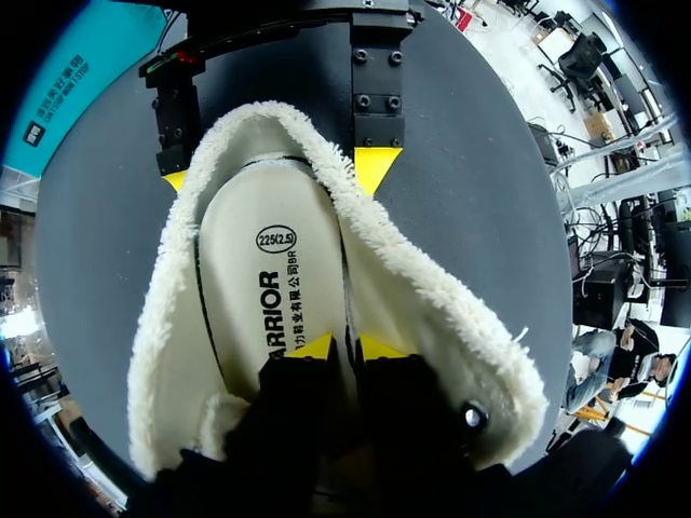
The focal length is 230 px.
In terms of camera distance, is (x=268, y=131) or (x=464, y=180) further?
(x=464, y=180)

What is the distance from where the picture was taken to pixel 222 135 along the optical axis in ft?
0.235

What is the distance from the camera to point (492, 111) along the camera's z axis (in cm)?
13.9

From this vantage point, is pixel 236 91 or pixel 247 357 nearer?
pixel 247 357

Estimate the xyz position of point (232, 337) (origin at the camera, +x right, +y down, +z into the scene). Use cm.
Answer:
(-5.1, 3.7, 8.8)

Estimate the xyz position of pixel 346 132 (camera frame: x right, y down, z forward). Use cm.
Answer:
(-0.1, -7.4, 12.5)

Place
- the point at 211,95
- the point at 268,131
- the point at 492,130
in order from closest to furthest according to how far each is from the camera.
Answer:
the point at 268,131, the point at 211,95, the point at 492,130

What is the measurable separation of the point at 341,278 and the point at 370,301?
0.016 meters

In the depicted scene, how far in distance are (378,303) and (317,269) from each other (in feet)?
0.098

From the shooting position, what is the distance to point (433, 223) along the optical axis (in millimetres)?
129

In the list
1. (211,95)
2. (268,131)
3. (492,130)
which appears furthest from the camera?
(492,130)

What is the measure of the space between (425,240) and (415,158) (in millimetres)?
52

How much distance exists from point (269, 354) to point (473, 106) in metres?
0.221

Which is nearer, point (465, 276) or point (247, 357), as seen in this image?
point (247, 357)

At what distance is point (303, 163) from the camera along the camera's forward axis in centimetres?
9.7

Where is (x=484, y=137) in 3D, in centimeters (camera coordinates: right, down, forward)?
(10.5, -9.0, 13.6)

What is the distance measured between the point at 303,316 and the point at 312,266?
0.023 m

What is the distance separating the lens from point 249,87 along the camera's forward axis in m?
0.118

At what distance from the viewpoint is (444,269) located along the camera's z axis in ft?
0.426

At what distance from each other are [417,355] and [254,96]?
0.575 feet

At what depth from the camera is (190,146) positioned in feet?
0.263

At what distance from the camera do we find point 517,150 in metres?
0.141

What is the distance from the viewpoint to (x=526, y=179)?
0.141m
